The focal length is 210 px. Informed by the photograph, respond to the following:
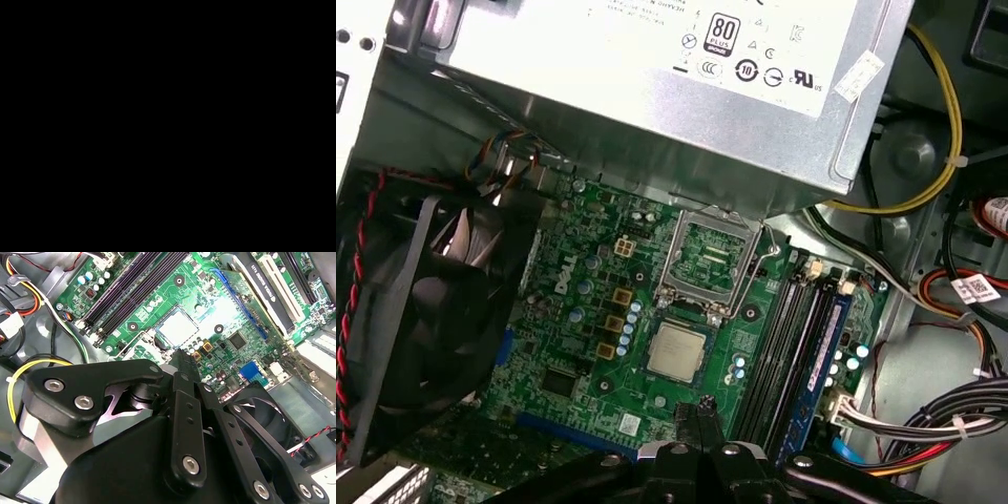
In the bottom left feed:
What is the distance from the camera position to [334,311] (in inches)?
9.90

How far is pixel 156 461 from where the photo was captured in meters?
0.069

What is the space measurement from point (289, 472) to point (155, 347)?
7.99 inches

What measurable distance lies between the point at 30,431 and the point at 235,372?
26.1 cm

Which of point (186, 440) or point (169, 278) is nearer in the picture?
point (186, 440)

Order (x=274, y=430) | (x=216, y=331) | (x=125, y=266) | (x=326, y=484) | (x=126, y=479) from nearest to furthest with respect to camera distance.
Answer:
(x=126, y=479) < (x=326, y=484) < (x=274, y=430) < (x=125, y=266) < (x=216, y=331)

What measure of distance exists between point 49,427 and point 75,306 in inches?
8.02

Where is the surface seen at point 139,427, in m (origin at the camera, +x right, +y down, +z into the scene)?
(-0.011, 0.019, 0.080)

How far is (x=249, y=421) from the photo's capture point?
113 millimetres

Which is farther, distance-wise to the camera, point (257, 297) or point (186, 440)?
point (257, 297)

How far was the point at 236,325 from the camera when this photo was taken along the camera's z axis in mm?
257

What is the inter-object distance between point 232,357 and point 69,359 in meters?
0.221

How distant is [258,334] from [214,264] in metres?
0.103

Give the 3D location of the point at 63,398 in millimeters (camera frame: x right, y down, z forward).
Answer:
(-36, 8, 71)

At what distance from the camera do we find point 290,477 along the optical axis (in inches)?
3.36

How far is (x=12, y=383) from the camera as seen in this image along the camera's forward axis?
206 mm

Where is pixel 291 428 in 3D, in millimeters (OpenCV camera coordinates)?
(104, 43, 173)

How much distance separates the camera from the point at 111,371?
96 millimetres

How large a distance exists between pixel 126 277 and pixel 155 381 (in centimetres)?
15.8

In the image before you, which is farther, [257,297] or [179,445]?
[257,297]

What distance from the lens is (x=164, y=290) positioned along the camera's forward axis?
233 millimetres

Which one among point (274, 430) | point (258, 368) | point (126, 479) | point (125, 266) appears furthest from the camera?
point (258, 368)

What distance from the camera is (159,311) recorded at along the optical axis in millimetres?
245
